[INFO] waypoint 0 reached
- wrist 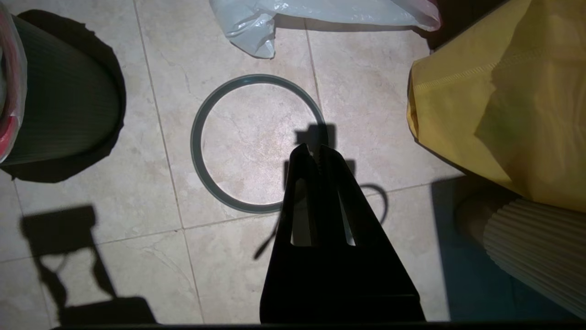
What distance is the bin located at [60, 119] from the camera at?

39.4 centimetres

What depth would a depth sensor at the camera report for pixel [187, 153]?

56.3 centimetres

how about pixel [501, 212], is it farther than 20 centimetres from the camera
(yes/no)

Yes

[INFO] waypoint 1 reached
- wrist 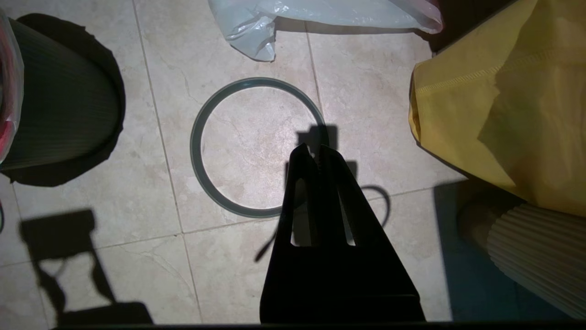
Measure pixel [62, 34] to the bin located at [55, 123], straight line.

27.1 centimetres

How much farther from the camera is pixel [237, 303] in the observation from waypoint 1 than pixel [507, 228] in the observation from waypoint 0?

15.5 centimetres

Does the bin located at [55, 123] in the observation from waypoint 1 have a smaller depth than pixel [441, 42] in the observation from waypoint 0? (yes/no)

Yes

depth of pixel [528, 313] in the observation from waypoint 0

58.3 centimetres

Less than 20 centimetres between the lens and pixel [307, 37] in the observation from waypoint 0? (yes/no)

No

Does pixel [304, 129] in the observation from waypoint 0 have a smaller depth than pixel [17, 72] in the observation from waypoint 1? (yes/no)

No

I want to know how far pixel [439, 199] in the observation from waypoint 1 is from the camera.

55.8 centimetres

